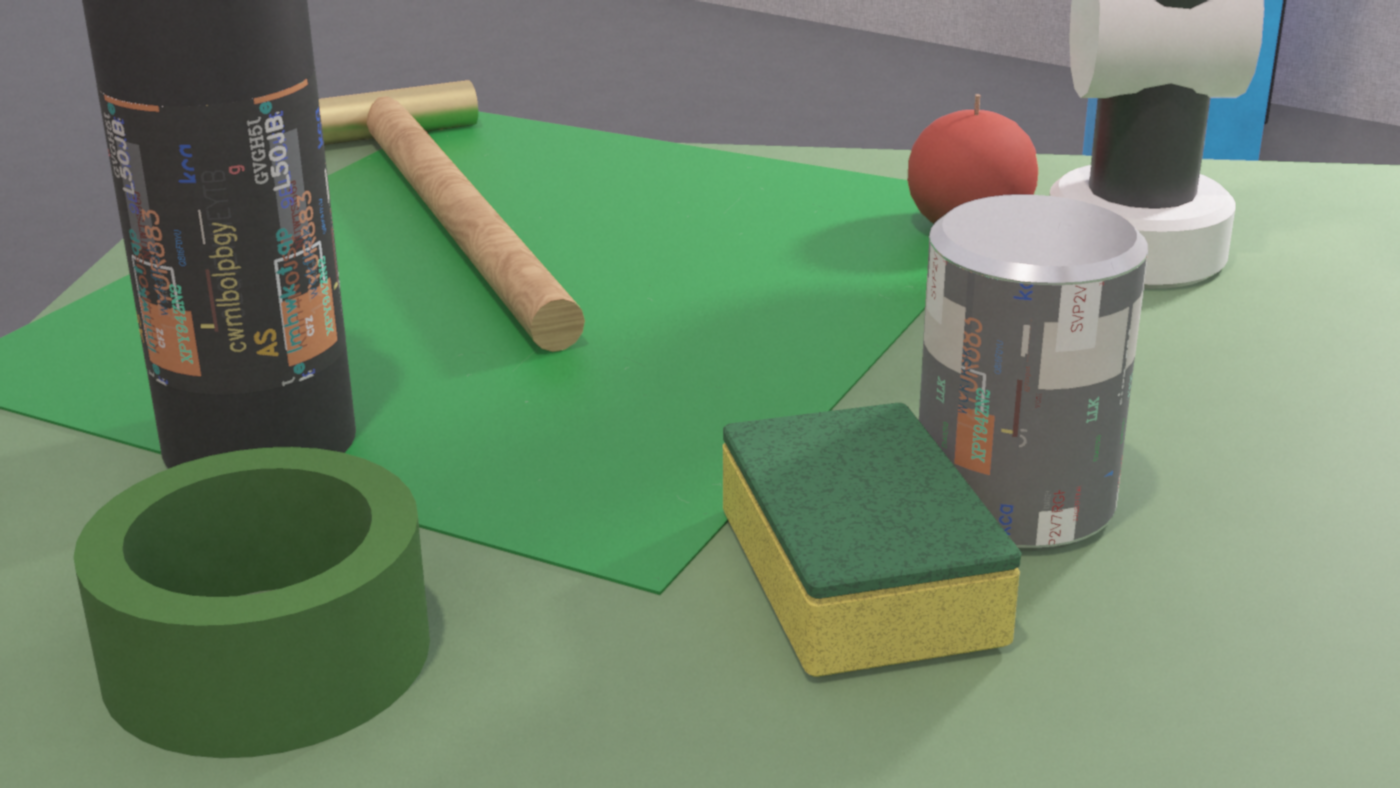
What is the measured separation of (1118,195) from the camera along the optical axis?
2.652 feet

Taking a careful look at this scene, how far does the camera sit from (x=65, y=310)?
0.790 m

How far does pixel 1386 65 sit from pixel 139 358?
2.907 metres

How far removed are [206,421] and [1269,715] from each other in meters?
0.386

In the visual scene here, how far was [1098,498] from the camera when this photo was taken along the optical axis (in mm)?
599

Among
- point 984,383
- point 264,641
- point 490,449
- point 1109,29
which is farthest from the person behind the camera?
point 1109,29

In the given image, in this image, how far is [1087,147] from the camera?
8.371 feet

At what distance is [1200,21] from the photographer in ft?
2.484

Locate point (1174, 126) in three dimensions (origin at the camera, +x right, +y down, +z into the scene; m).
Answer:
(0.221, -0.124, 0.787)

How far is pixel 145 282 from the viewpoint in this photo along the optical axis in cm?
61.4

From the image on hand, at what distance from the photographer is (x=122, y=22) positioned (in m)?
0.565

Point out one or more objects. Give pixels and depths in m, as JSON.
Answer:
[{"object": "hammer", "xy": [457, 197], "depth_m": 0.849}, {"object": "can", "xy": [1033, 358], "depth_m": 0.564}]

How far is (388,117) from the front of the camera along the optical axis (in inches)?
38.00

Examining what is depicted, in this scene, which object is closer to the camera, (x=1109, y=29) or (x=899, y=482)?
(x=899, y=482)

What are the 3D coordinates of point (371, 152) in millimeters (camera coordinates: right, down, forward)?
(-192, -141, 990)

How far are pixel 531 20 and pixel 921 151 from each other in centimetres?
316.8

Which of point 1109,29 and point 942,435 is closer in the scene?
point 942,435

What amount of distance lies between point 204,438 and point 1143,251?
1.141 ft
